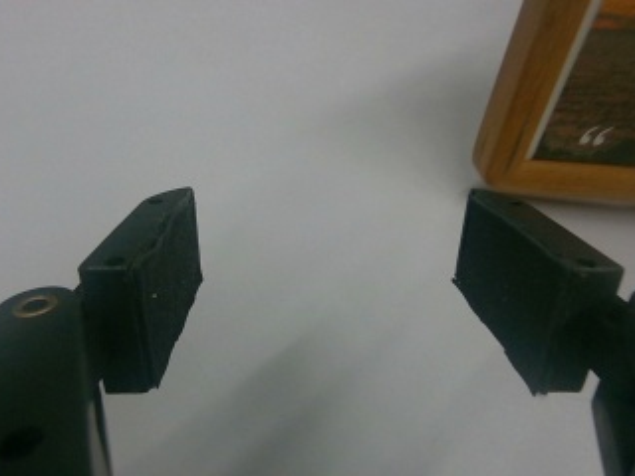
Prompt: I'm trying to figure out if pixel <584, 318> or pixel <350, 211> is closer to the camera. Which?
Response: Pixel <584, 318>.

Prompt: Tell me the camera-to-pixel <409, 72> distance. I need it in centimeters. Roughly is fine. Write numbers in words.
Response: Twenty-seven centimetres.

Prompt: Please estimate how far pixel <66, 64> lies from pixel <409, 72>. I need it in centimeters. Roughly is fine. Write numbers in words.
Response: Twenty centimetres.

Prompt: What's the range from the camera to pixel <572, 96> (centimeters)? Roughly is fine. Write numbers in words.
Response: Seventeen centimetres.

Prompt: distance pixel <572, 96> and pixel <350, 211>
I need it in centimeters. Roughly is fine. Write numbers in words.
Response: Ten centimetres.

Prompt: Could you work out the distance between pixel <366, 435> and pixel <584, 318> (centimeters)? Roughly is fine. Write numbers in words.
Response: Eight centimetres.

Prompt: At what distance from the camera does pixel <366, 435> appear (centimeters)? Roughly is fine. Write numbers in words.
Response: Thirteen centimetres.

